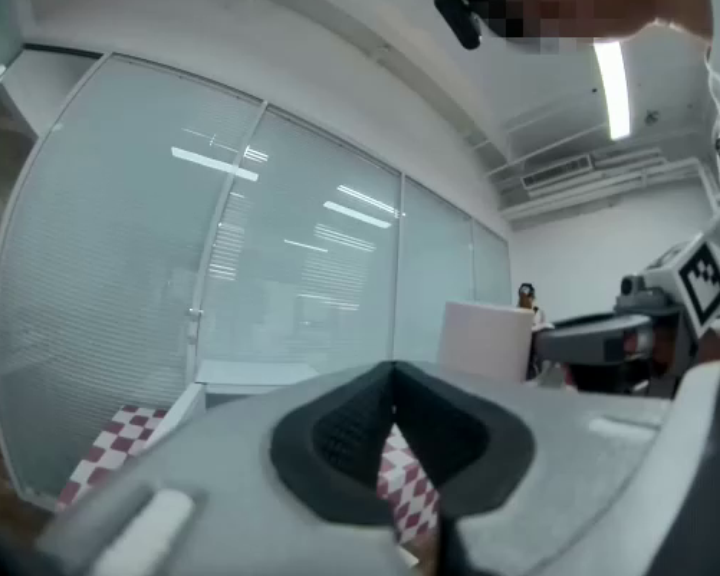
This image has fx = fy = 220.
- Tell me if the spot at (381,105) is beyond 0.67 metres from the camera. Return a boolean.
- True
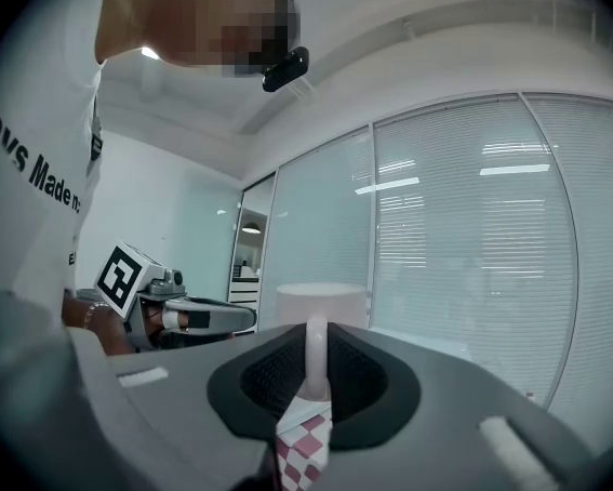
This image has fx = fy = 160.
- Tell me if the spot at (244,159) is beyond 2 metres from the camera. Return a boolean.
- True
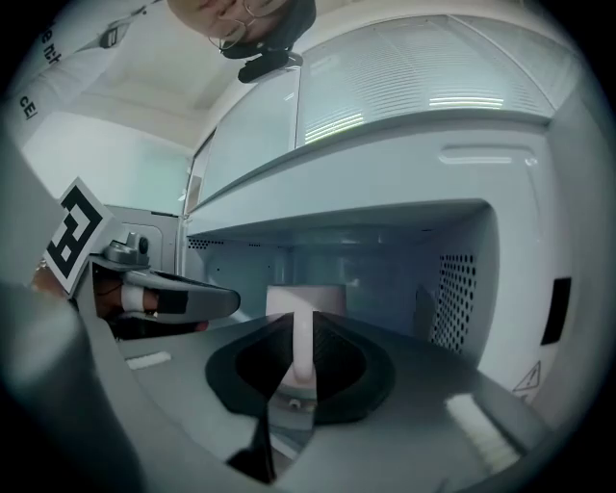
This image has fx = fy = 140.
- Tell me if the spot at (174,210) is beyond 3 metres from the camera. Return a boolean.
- False
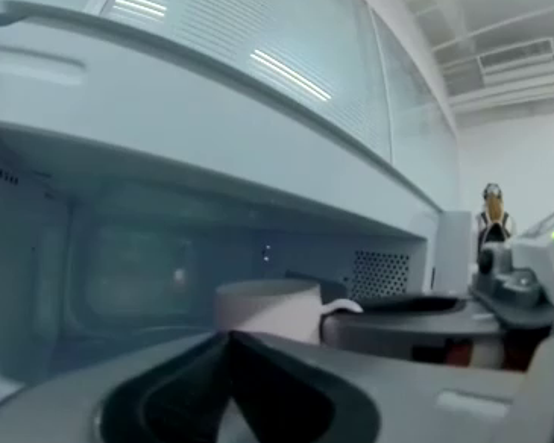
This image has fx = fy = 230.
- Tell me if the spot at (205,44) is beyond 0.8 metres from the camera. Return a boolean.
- False
